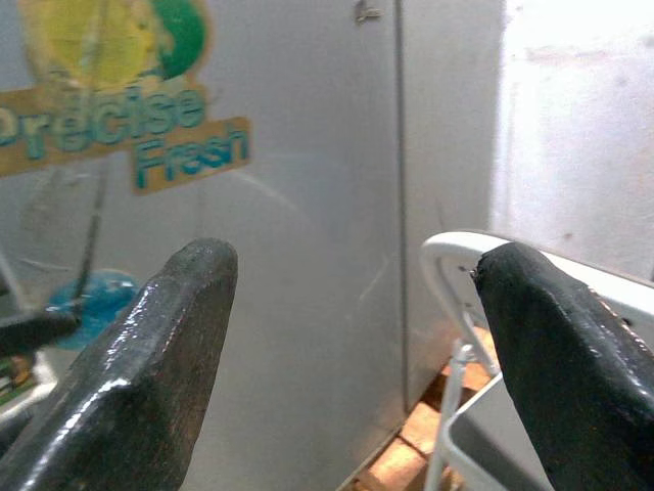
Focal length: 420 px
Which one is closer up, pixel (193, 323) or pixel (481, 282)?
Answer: Pixel (193, 323) is closer to the camera.
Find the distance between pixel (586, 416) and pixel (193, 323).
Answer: roughly 63 millimetres
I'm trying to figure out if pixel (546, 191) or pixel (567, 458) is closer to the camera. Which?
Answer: Pixel (567, 458) is closer to the camera.
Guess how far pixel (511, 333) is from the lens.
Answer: Roughly 83 millimetres from the viewpoint.
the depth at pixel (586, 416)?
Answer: Approximately 62 millimetres.
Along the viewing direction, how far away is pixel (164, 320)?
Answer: 64 millimetres.
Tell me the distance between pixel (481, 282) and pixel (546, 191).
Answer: Looks like 849 millimetres.
